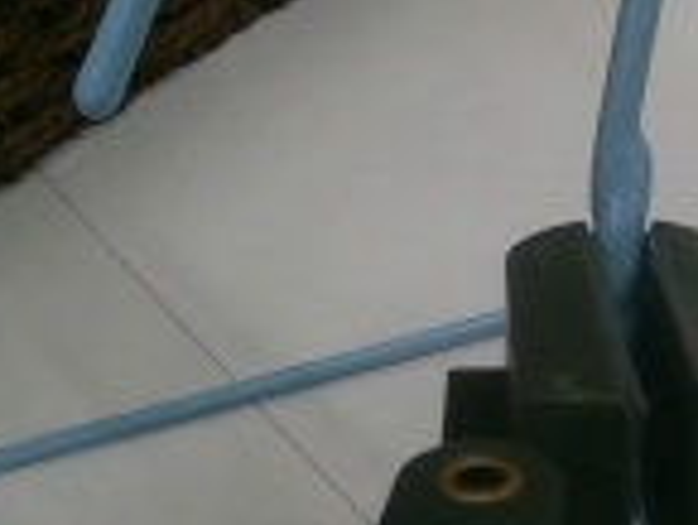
The distance between the lens and pixel (180, 484) is 8.5 inches.
From where the picture was taken, pixel (84, 334) is about 9.4 inches away.
The distance from the camera to pixel (604, 440) comes out to 2.9 inches.
From pixel (604, 440) to pixel (214, 435) it is 6.0 inches.
